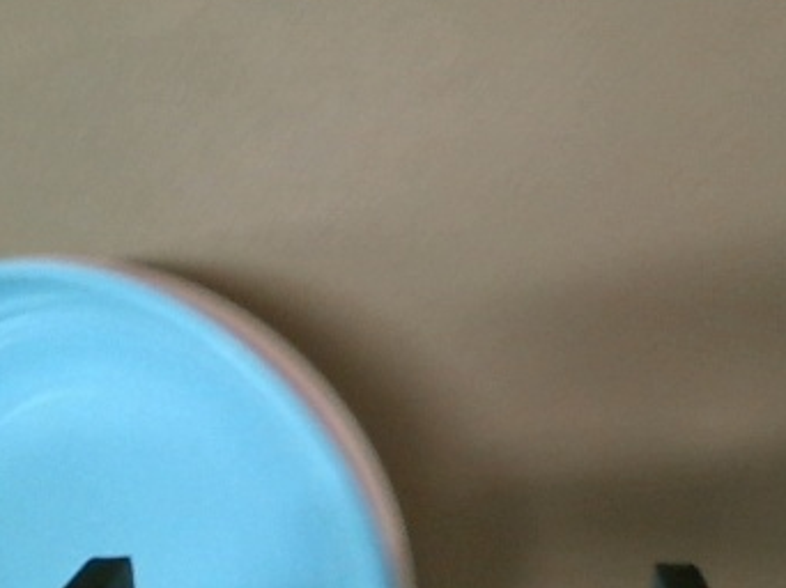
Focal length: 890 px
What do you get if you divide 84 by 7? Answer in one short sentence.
84 divided by 7 is 12.
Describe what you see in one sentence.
A round, light blue dish with a brownish rim sits partly in view at the lower left on a plain tan-brown surface, with dark gripper tips poking in at the bottom.
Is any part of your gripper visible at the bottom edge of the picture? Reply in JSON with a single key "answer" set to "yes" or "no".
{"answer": "yes"}
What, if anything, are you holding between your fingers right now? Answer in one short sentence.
There is nothing visible between my fingers.
Check the distance from my fingertips to the blue plate @ column 65, row 490. Give it in centimetres. No need to be exact.
15 cm
